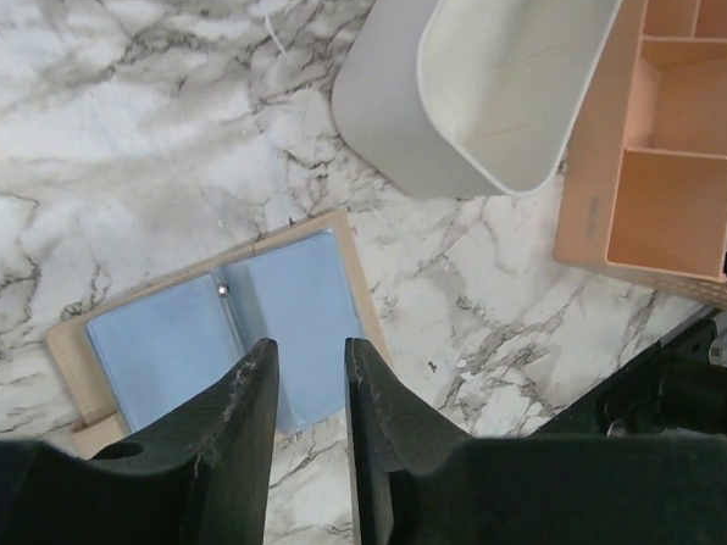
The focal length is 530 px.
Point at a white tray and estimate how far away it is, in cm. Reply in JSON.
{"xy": [462, 81], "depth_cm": 33.6}
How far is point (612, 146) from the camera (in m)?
0.368
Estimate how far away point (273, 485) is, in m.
0.287
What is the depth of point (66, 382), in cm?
22.9
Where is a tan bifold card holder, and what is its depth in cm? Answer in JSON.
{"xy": [100, 426], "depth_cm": 23.3}
